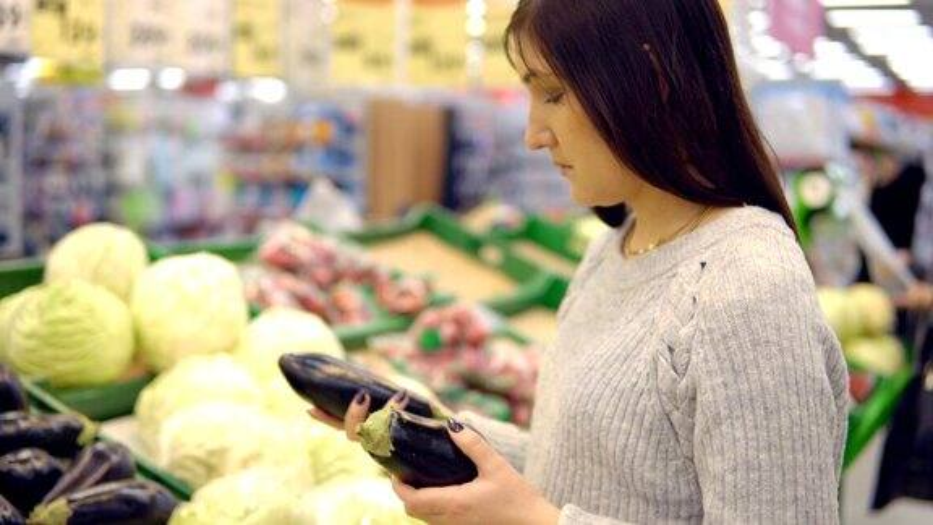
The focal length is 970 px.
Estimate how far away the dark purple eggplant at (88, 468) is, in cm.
179.1
